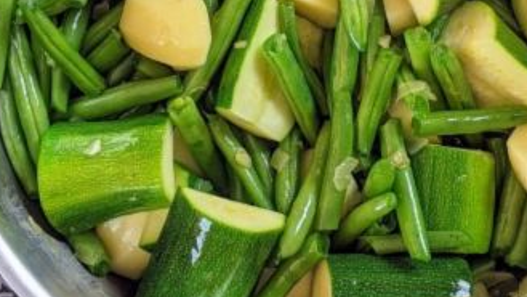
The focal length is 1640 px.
What's the distance from my viewpoint to the zucchini chunk near (388,291)?
A: 66.8 cm B: 129.0 cm C: 34.7 cm D: 248.8 cm

A

Estimate the true distance between the zucchini chunk near (388,291) and the surface at (450,90).
A: 4.1 cm B: 8.6 cm C: 2.0 cm

B

Camera-to-surface at (39,180) range?
A: 31.7 cm B: 66.7 cm

B

The surface at (498,174) is how far from the camera?
A: 139.2 cm B: 68.7 cm C: 282.0 cm D: 571.3 cm

B

From where this photo was taken, how far away is the surface at (265,150)?
A: 151.3 cm B: 69.3 cm C: 330.0 cm D: 719.9 cm

B

